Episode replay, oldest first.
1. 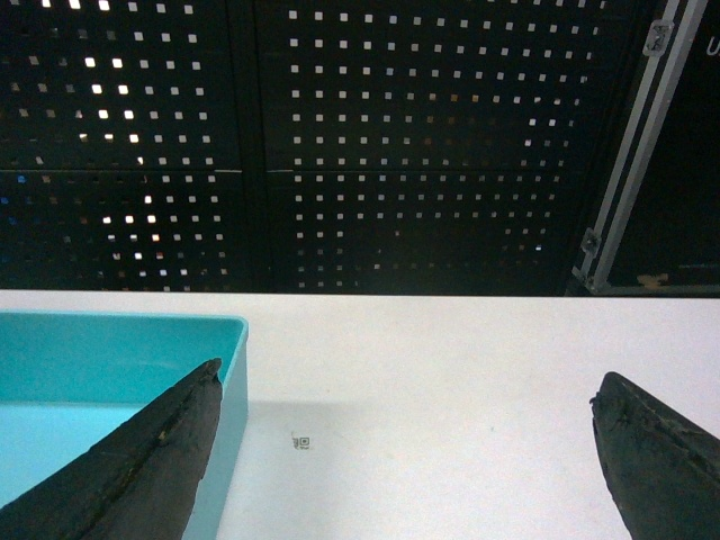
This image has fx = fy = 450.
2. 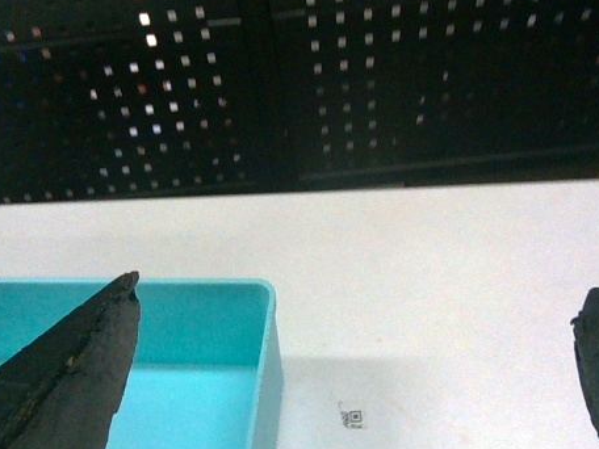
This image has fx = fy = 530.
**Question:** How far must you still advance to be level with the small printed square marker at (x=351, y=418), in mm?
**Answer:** I'd say 159 millimeters.

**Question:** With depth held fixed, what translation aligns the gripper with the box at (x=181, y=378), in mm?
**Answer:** The move is 111 millimeters to the left and 265 millimeters down.

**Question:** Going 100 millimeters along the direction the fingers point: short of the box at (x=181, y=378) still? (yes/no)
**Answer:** yes

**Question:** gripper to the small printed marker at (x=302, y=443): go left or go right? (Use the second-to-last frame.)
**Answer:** The answer is left.

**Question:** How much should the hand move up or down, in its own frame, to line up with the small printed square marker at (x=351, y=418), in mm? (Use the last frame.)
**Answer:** 261 millimeters down in the tool frame.

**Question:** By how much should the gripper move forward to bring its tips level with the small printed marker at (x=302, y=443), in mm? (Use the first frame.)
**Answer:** 187 millimeters.

